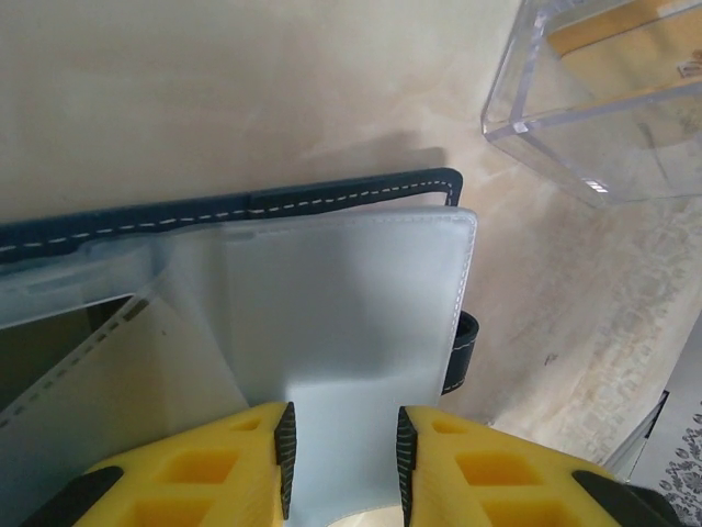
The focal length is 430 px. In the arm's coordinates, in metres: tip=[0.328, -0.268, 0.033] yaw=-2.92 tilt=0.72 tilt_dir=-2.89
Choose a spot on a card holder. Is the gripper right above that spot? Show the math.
Card holder: pixel (351, 298)
Going straight down, the gripper lands at: (329, 409)
Gap right in the picture ≈ 0.004 m
Gap up in the picture ≈ 0.028 m
Picture right, in the arm's axes = (cos(yaw), sin(yaw)) = (cos(-2.92), sin(-2.92)) = (-0.976, -0.220)
Picture up, in the arm's axes = (-sin(yaw), cos(yaw)) = (0.220, -0.976)
Move = gap right × picture right + gap up × picture up = 0.004 × (-0.976, -0.220) + 0.028 × (0.220, -0.976) = (0.002, -0.028) m
New position = tip + move = (0.328, -0.268) + (0.002, -0.028) = (0.330, -0.296) m
Length of the move = √(0.002² + (-0.028)²) = 0.028 m
Lined up (within 0.02 m)? 0.028 ≥ 0.02, so no
